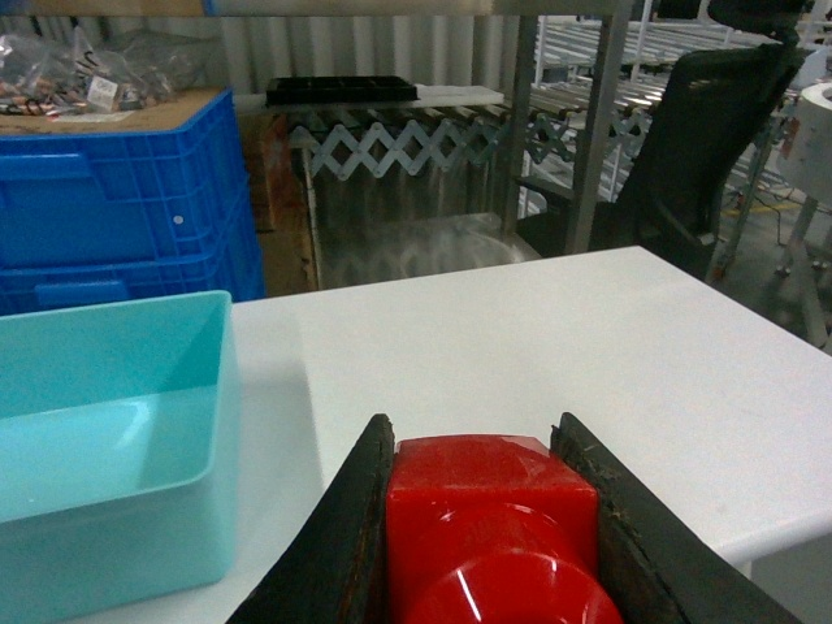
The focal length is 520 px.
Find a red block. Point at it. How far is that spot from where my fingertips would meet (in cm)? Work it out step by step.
Where the fingertips would meet: at (468, 443), depth ≈ 10.1 cm
Red block: at (488, 519), depth ≈ 7.3 cm
Forward = object depth - fingertip depth = 7.3 - 10.1 = -2.8 cm
Right of the fingertips ≈ 0.0 cm
Down from the fingertips ≈ 0.4 cm
Distance = √(forward² + right² + down²) = √((-2.8)² + 0.0² + 0.4²) = 2.8 cm
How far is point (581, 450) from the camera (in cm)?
8.6
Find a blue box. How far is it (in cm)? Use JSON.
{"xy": [116, 403], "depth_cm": 49.1}
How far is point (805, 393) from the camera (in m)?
0.530
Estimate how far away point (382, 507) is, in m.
0.074
